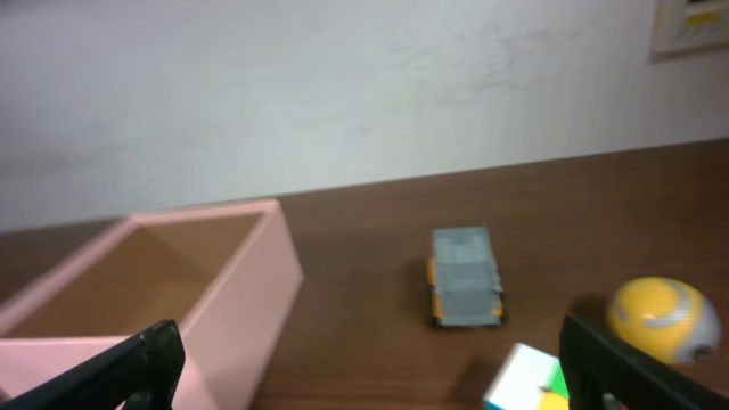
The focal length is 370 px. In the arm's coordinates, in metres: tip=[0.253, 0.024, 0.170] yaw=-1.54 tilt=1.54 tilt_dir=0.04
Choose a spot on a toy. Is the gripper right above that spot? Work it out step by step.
Toy: at (464, 280)
Spot straight below the gripper: below the picture
Error right in the picture ≈ 0.055 m
Error up in the picture ≈ 0.162 m
Picture right, in the arm's axes = (cos(yaw), sin(yaw)) = (cos(-1.54), sin(-1.54)) = (0.031, -1.000)
Picture up, in the arm's axes = (-sin(yaw), cos(yaw)) = (1.000, 0.031)
Move = error right × picture right + error up × picture up = 0.055 × (0.031, -1.000) + 0.162 × (1.000, 0.031) = (0.164, -0.050) m
New position = tip + move = (0.253, 0.024) + (0.164, -0.050) = (0.417, -0.026) m
Length of the move = √(0.164² + (-0.050)²) = 0.171 m
Lined up (within 0.02 m)? 0.171 ≥ 0.02, so no
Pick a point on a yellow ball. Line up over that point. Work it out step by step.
Yellow ball: at (662, 314)
Spot straight below the gripper: below the picture
Error right in the picture ≈ 0.175 m
Error up in the picture ≈ 0.117 m
Picture right, in the arm's axes = (cos(yaw), sin(yaw)) = (cos(-1.54), sin(-1.54)) = (0.031, -1.000)
Picture up, in the arm's axes = (-sin(yaw), cos(yaw)) = (1.000, 0.031)
Move = error right × picture right + error up × picture up = 0.175 × (0.031, -1.000) + 0.117 × (1.000, 0.031) = (0.122, -0.171) m
New position = tip + move = (0.253, 0.024) + (0.122, -0.171) = (0.375, -0.147) m
Length of the move = √(0.122² + (-0.171)²) = 0.210 m
Already lined up (within 0.02 m)? 0.210 ≥ 0.02, so no
